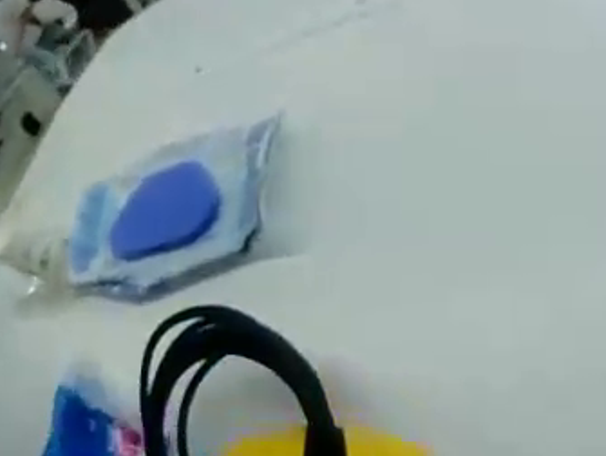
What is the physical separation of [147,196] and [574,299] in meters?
0.294

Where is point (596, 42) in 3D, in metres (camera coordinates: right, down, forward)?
(0.204, -0.139, 0.190)

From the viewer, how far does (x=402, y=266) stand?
7.01 inches

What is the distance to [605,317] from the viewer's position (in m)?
0.121

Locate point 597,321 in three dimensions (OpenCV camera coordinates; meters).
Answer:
(0.123, 0.036, 0.122)

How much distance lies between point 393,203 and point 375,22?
202 mm

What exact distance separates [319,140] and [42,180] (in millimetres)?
531

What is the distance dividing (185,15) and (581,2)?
2.041 feet

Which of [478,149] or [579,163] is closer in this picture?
[579,163]

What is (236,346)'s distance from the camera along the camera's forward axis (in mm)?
144

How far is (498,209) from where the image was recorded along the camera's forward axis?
169 millimetres

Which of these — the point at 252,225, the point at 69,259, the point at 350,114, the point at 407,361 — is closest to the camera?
the point at 407,361

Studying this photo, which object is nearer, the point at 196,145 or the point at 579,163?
the point at 579,163

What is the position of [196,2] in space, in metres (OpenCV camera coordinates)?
(-0.208, -0.436, 0.627)

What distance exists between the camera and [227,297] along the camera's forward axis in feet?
0.714

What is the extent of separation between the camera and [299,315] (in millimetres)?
190

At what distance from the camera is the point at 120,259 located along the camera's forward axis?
28.1 centimetres

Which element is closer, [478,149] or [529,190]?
[529,190]

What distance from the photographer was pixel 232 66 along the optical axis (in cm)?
37.4

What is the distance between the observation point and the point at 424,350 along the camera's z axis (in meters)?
0.153

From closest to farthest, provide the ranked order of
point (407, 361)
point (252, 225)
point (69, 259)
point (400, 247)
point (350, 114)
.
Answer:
1. point (407, 361)
2. point (400, 247)
3. point (252, 225)
4. point (350, 114)
5. point (69, 259)

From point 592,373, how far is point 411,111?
180 mm

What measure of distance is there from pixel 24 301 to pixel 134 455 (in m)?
0.295
